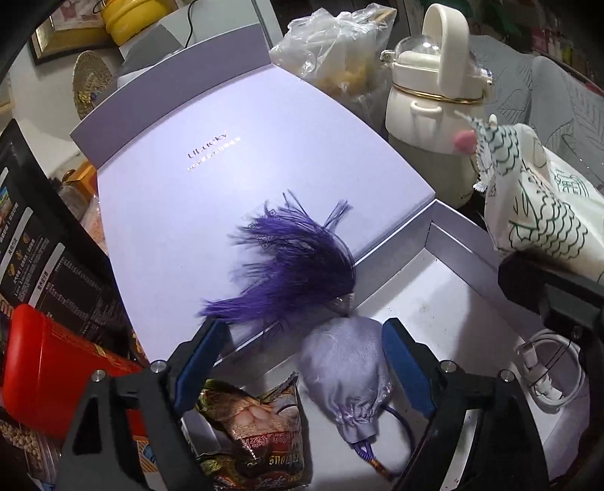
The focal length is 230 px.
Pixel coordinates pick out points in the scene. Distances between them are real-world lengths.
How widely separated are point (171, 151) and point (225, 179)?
0.06m

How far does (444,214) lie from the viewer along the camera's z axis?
13.8 cm

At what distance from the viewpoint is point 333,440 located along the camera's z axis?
115 mm

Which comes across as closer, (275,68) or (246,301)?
(246,301)

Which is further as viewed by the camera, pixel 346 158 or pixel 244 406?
pixel 346 158

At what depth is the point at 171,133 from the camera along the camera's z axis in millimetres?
158

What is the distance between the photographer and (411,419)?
110 mm

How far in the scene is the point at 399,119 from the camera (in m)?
0.15

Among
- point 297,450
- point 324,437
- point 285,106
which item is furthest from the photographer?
point 285,106

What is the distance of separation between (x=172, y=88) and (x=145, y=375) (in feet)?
0.76

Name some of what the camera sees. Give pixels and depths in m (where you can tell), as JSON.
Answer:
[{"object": "red-capped container", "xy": [52, 373]}, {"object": "crinkled snack packet", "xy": [261, 426], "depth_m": 0.088}, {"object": "lavender box", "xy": [471, 298], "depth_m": 0.143}, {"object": "coiled white cable", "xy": [551, 370]}, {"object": "purple tassel", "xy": [298, 268], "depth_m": 0.122}]

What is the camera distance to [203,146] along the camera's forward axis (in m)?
0.15

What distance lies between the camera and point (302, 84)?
17.1 cm

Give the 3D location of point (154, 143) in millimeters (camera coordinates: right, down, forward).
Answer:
(-127, -98, 156)

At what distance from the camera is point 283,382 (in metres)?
0.14

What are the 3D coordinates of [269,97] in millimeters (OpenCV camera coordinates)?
(-27, -137, 166)

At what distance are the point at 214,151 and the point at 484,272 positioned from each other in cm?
21.5

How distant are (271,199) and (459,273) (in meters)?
0.15
